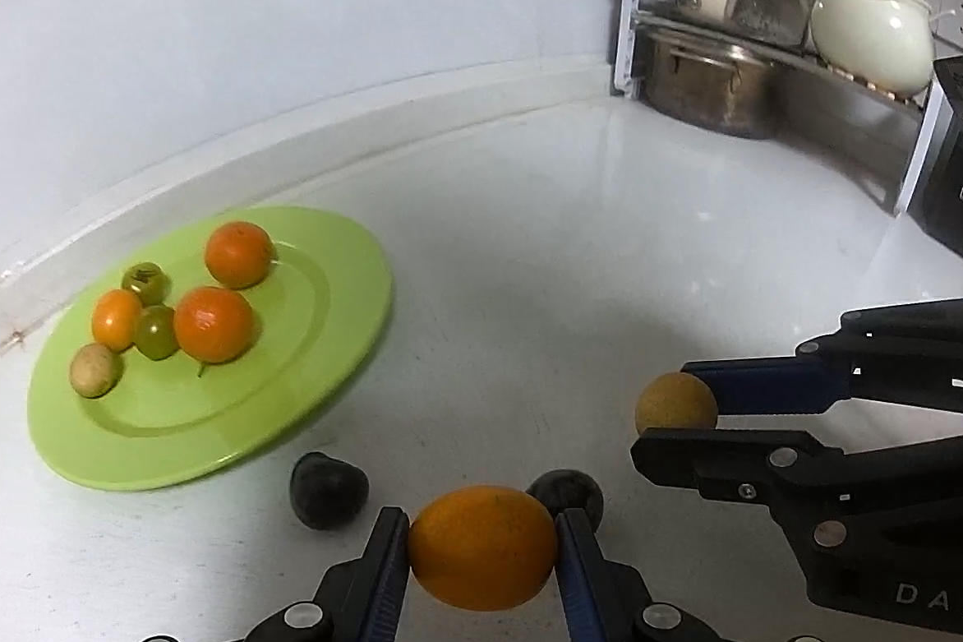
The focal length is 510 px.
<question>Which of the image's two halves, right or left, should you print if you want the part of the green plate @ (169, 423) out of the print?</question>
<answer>Right</answer>
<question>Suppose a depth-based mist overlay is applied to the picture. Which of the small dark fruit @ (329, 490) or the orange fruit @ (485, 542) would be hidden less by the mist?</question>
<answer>The orange fruit</answer>
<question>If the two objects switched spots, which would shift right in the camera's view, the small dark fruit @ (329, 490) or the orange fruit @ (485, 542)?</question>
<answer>The small dark fruit</answer>
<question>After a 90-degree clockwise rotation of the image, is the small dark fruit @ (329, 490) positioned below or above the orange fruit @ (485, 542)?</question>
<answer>Above</answer>
